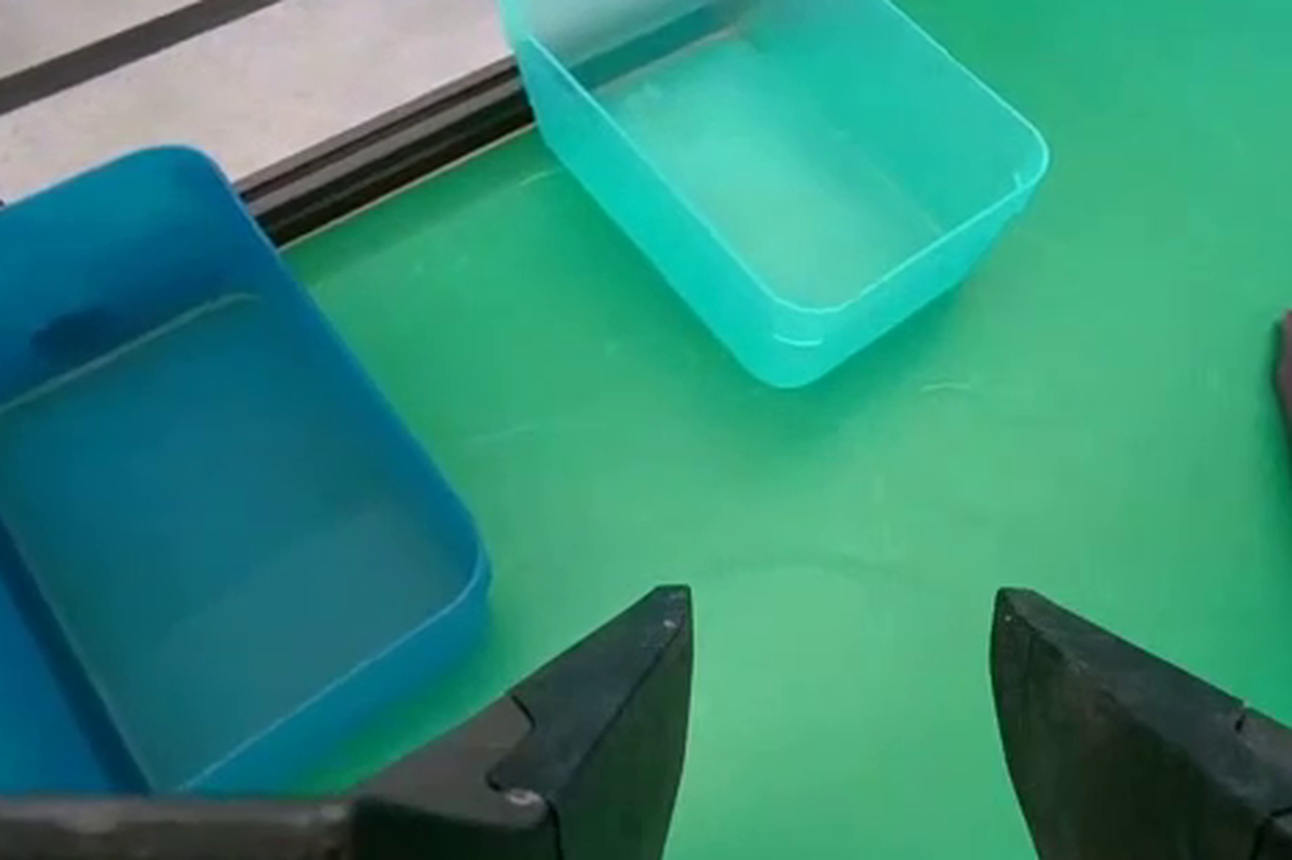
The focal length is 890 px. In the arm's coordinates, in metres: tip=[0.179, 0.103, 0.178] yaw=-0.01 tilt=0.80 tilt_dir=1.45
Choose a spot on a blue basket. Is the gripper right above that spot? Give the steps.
Blue basket: pixel (157, 495)
Going straight down, the gripper lands at: (701, 788)
Gap right in the picture ~ -0.181 m
Gap up in the picture ~ 0.087 m
Picture right, in the arm's axes = (cos(yaw), sin(yaw)) = (cos(-0.01), sin(-0.01)) = (1.000, -0.010)
Picture up, in the arm's axes = (-sin(yaw), cos(yaw)) = (0.010, 1.000)
Move = gap right * picture right + gap up * picture up = -0.181 * (1.000, -0.010) + 0.087 * (0.010, 1.000) = (-0.180, 0.089) m
Target = tip + move = (0.179, 0.103) + (-0.180, 0.089) = (-0.001, 0.192) m
Length of the move = sqrt((-0.180)**2 + 0.089**2) = 0.201 m
Lined up (within 0.02 m)? 0.201 >= 0.02, so no
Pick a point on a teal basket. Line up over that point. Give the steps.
Teal basket: pixel (771, 154)
Going straight down, the gripper lands at: (701, 788)
Gap right in the picture ~ 0.024 m
Gap up in the picture ~ 0.256 m
Picture right, in the arm's axes = (cos(yaw), sin(yaw)) = (cos(-0.01), sin(-0.01)) = (1.000, -0.010)
Picture up, in the arm's axes = (-sin(yaw), cos(yaw)) = (0.010, 1.000)
Move = gap right * picture right + gap up * picture up = 0.024 * (1.000, -0.010) + 0.256 * (0.010, 1.000) = (0.027, 0.256) m
Target = tip + move = (0.179, 0.103) + (0.027, 0.256) = (0.206, 0.359) m
Length of the move = sqrt(0.027**2 + 0.256**2) = 0.257 m
Lined up already (within 0.02 m)? 0.257 >= 0.02, so no
